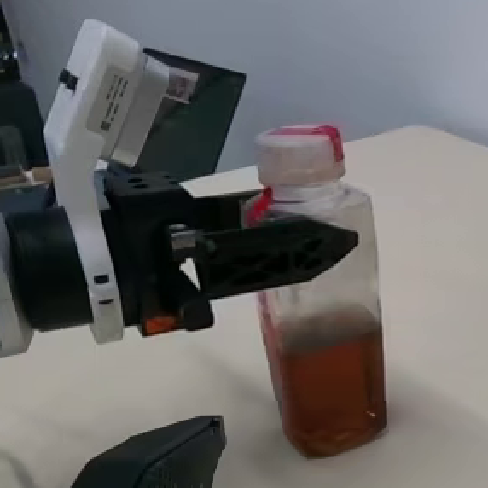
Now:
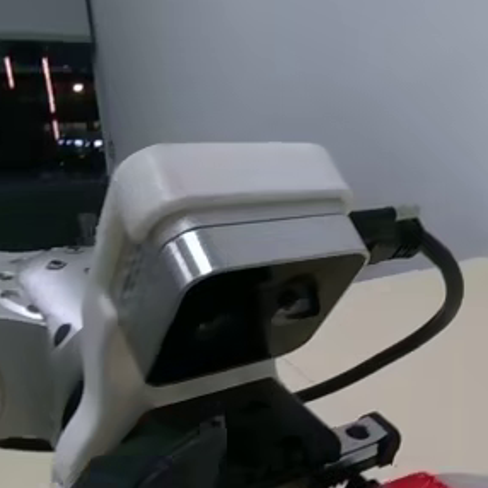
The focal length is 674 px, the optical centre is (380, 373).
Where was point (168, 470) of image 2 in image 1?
on the gripper
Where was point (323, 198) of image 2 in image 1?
moved
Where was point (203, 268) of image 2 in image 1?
moved
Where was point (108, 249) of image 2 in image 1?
moved
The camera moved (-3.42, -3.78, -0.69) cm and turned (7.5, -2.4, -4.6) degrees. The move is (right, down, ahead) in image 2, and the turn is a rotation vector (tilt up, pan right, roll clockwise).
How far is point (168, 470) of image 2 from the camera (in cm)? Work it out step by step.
Same point in image 1: it moves with the camera, so can't triangulate
Depth by eye: about 7.9 cm
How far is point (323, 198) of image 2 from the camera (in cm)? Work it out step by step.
Same point in image 1: it moved, so can't triangulate
Depth by eye: about 12.5 cm
